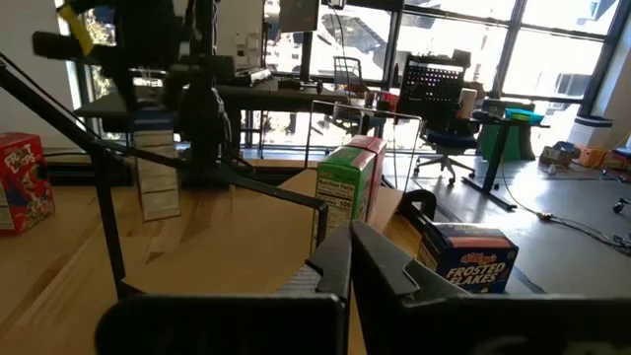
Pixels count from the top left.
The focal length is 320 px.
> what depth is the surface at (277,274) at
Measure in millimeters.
331 millimeters
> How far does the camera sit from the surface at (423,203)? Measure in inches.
24.1 inches
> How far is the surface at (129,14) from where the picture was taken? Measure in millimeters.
294 millimeters
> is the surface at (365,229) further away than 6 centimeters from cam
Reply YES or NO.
YES
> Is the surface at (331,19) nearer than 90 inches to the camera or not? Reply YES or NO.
NO
